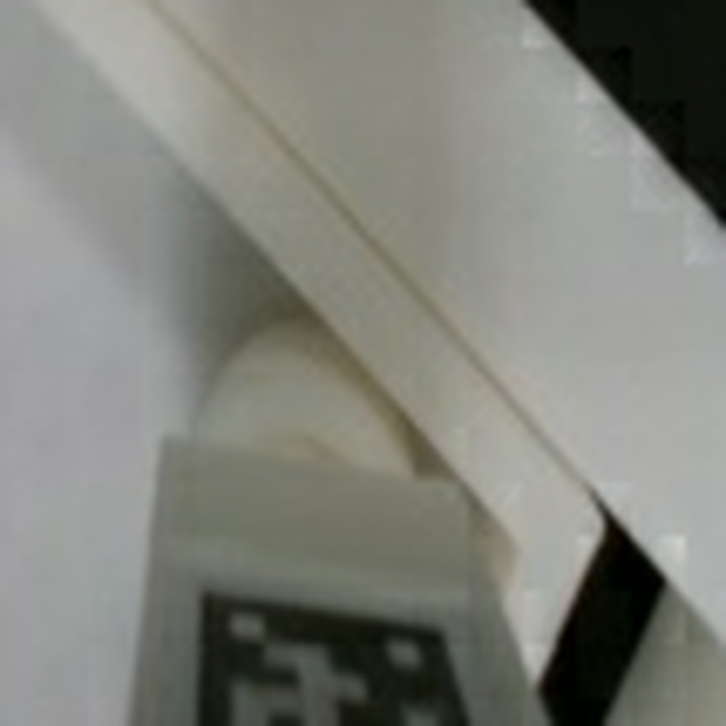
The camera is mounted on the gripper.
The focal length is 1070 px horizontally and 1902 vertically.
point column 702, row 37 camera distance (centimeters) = 14.2
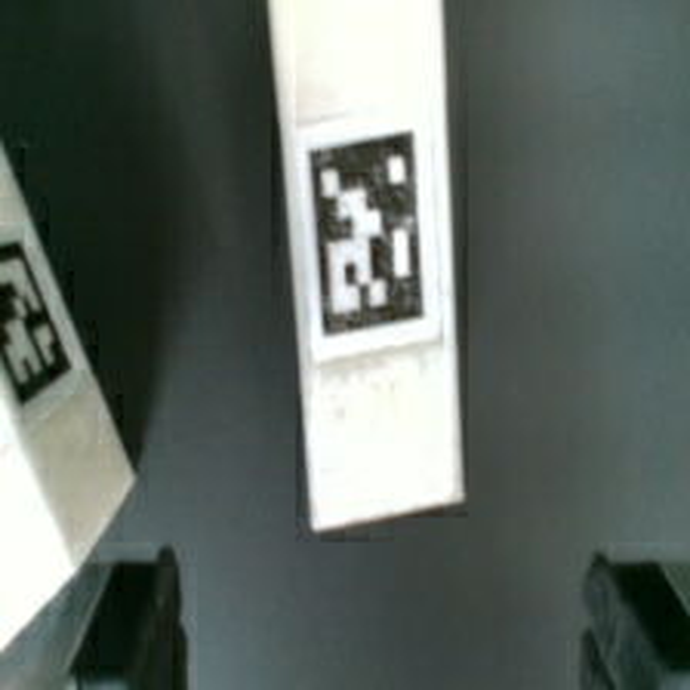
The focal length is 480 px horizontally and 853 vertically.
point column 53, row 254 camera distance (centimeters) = 12.0
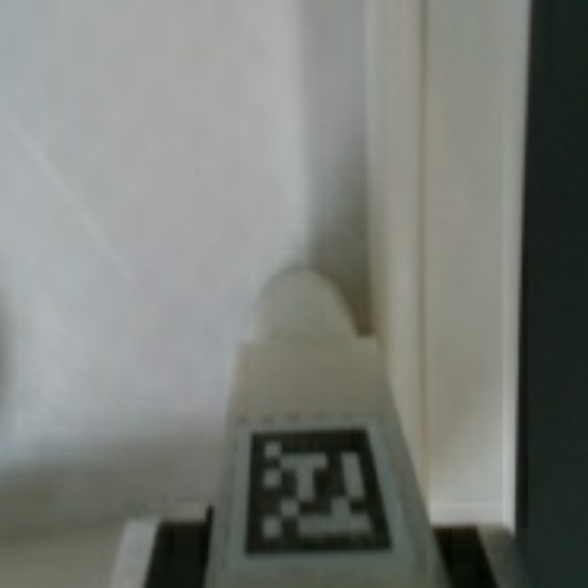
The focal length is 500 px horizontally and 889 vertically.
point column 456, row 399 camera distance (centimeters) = 11.9
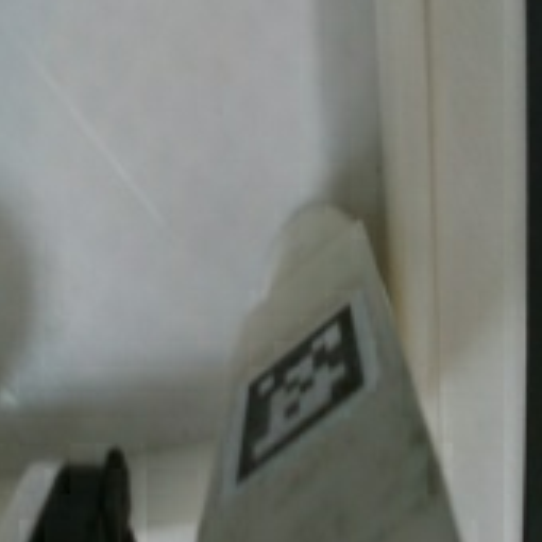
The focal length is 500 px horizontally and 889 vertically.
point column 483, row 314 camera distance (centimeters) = 11.4
